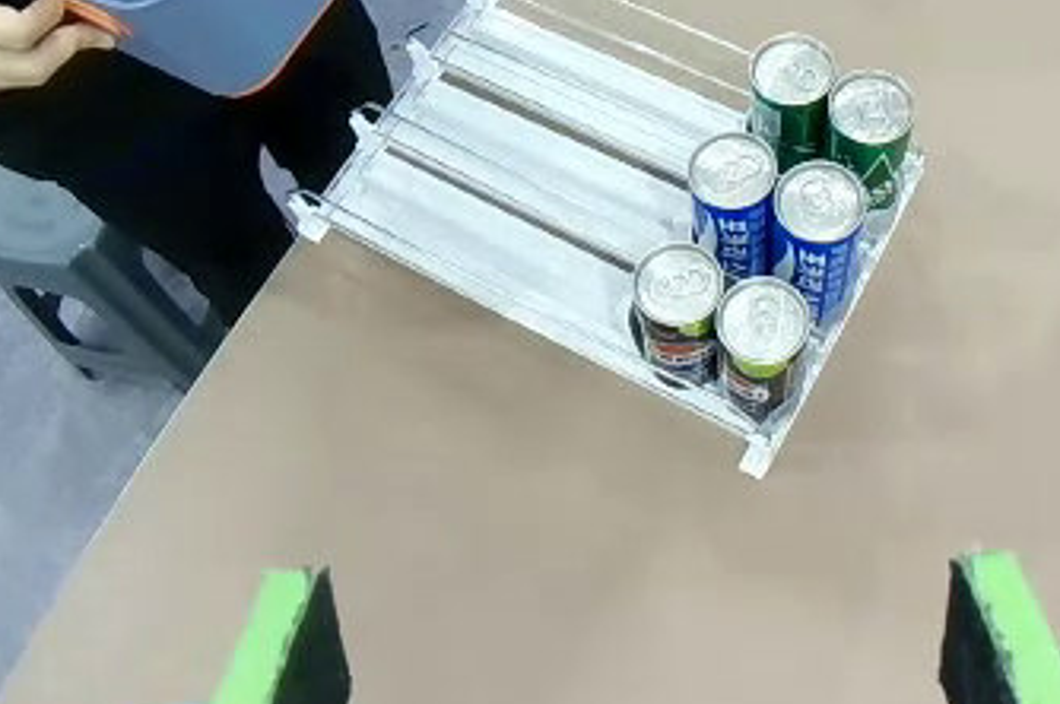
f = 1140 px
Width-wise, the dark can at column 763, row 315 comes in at 44mm.
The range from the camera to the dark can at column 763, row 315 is 623mm.
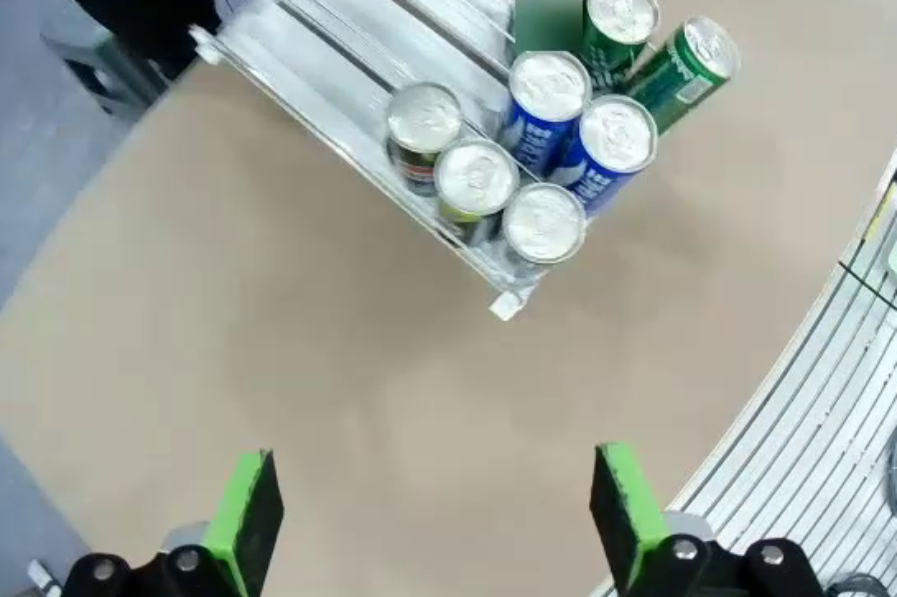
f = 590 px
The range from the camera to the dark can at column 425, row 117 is 379mm.
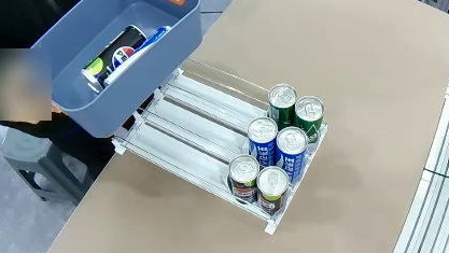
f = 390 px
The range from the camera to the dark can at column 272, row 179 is 623mm.
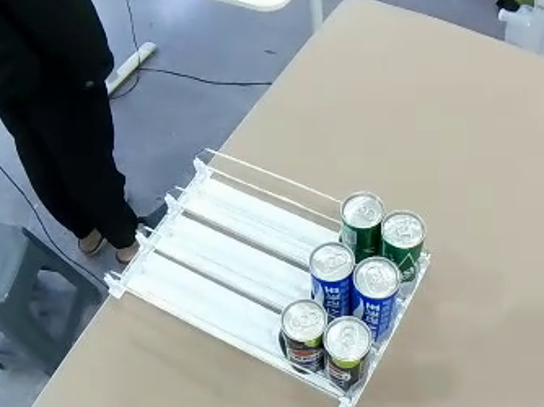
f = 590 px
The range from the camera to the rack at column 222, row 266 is 813mm.
